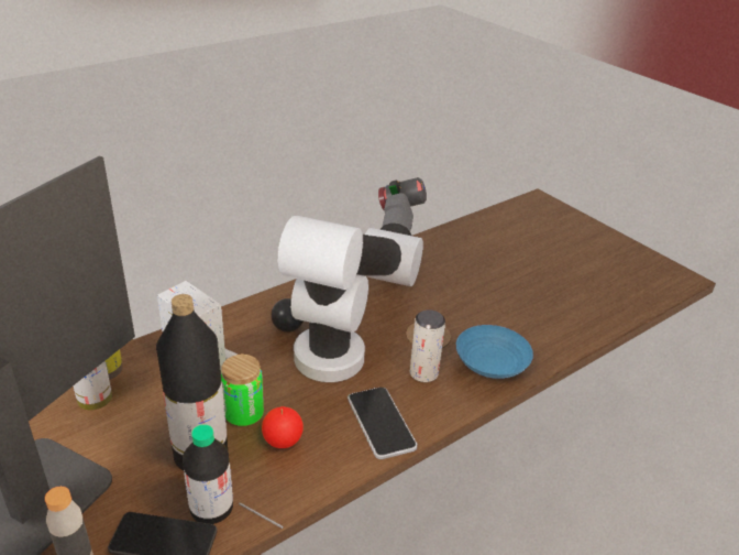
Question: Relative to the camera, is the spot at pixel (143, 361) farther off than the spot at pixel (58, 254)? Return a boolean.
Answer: True

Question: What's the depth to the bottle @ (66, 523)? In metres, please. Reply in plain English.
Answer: About 0.941 m.

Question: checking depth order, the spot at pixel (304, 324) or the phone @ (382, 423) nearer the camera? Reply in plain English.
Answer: The phone @ (382, 423) is closest.

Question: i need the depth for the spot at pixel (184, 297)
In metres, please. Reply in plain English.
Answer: The spot at pixel (184, 297) sits about 1.008 m away.

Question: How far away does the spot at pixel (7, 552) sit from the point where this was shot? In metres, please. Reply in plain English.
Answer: Depth: 1.005 m.

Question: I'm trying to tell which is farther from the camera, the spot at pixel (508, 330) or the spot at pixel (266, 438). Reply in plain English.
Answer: The spot at pixel (508, 330), I'd say.

